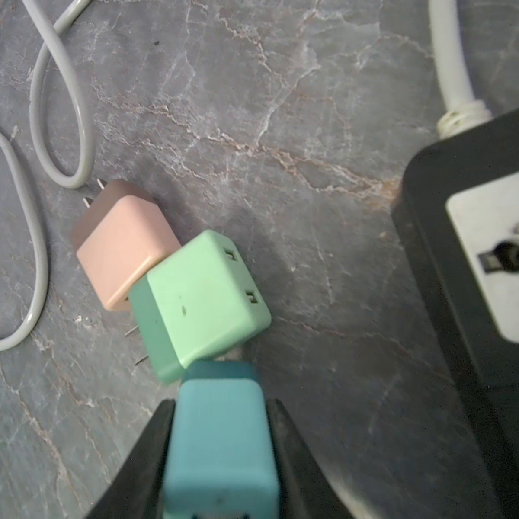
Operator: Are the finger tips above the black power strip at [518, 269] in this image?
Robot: No
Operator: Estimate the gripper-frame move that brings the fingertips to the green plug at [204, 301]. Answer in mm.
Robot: left by 4, then up by 24, then forward by 26
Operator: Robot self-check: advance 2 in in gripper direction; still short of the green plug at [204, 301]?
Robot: No
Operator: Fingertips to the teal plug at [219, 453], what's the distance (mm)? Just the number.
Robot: 28
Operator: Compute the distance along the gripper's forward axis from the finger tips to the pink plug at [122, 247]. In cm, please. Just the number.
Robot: 5.4
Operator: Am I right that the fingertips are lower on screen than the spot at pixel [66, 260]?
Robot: Yes
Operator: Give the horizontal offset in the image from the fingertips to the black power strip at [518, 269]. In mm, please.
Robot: right by 69
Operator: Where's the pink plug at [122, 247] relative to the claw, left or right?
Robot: left
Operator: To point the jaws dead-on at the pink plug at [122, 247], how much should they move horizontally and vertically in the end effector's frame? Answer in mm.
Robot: left by 40, then up by 31
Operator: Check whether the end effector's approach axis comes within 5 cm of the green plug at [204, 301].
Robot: Yes
